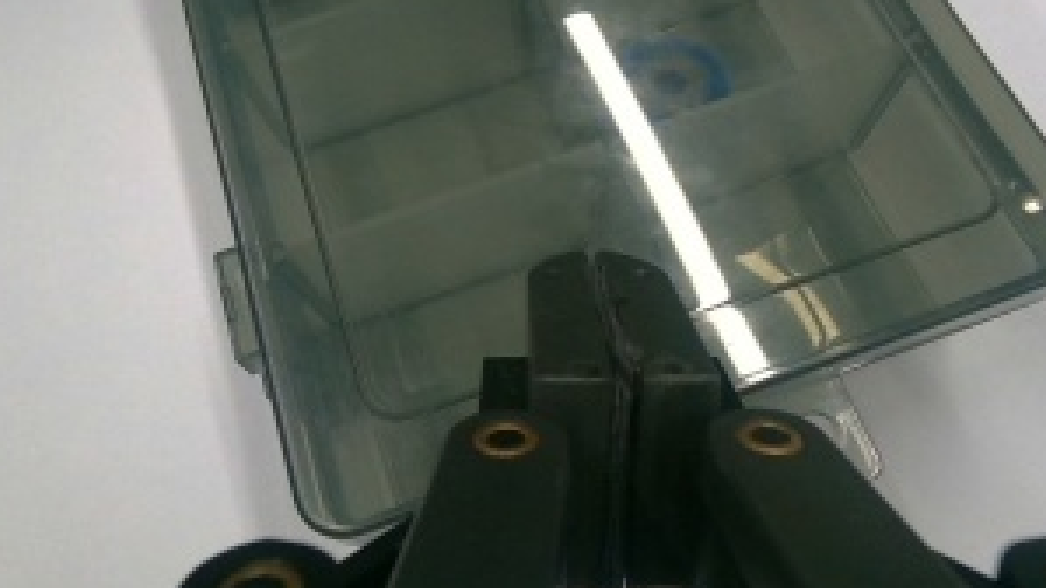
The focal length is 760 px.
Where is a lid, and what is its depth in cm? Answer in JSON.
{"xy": [557, 47], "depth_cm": 18.7}
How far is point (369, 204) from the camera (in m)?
0.18
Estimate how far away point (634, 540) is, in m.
0.08
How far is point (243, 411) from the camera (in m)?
0.17
